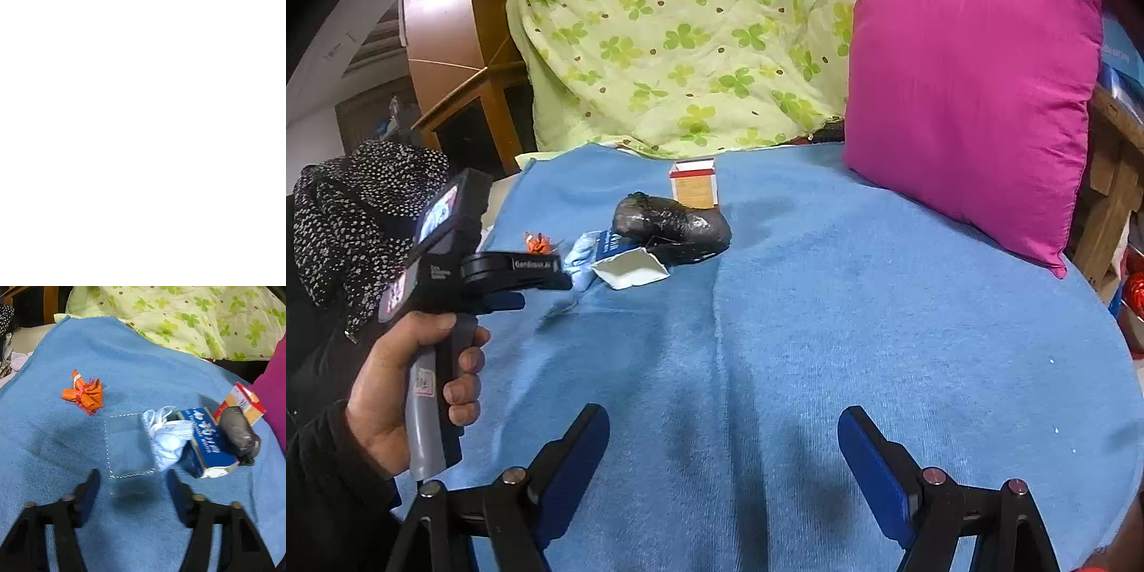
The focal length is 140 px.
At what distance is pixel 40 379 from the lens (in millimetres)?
207

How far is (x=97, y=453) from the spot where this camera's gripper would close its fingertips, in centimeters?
4.6

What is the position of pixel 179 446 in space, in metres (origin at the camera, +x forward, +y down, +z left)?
(0.128, 0.017, -0.036)

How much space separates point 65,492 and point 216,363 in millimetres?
794

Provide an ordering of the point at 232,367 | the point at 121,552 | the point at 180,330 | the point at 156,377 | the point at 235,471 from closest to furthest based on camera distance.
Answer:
1. the point at 121,552
2. the point at 235,471
3. the point at 156,377
4. the point at 180,330
5. the point at 232,367

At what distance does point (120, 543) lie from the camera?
0.302 feet

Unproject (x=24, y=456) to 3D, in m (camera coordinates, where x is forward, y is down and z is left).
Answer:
(0.116, 0.032, 0.144)

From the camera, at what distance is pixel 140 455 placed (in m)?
0.154

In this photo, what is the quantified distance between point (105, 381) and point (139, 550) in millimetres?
251

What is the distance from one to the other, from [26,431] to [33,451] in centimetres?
4.0

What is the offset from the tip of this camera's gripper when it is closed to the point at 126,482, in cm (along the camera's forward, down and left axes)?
(0.4, 1.3, 0.6)

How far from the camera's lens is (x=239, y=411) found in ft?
0.406

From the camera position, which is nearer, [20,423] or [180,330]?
[20,423]

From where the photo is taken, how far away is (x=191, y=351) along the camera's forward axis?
542mm

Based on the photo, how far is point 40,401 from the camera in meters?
0.172

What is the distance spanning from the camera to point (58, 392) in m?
0.191

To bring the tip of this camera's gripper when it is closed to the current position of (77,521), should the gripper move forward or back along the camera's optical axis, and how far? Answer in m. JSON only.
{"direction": "back", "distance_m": 0.070}

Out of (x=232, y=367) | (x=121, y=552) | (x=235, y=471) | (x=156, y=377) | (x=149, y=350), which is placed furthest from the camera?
(x=232, y=367)

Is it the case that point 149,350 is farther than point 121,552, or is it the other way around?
point 149,350

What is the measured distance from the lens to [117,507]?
0.374ft

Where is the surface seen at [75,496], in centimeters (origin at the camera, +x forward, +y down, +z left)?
(7.1, 4.3, 4.3)

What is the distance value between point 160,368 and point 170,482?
0.268 meters

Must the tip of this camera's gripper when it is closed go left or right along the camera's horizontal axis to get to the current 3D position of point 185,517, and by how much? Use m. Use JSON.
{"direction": "right", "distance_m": 0.038}

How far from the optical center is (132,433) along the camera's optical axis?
0.170 m

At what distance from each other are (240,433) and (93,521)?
0.556 feet

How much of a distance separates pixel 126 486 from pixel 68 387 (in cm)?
18.9

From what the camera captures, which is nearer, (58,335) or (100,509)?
(100,509)
